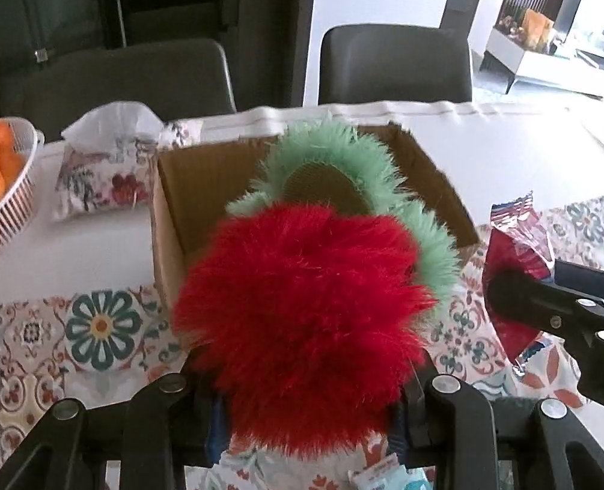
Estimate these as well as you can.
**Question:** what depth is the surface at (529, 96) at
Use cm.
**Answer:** 221.0

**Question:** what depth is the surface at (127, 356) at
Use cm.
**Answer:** 33.0

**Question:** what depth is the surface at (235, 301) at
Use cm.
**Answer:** 7.7

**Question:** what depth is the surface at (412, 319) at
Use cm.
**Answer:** 8.1

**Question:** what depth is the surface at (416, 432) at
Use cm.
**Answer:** 6.9

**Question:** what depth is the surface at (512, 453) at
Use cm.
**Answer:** 6.4

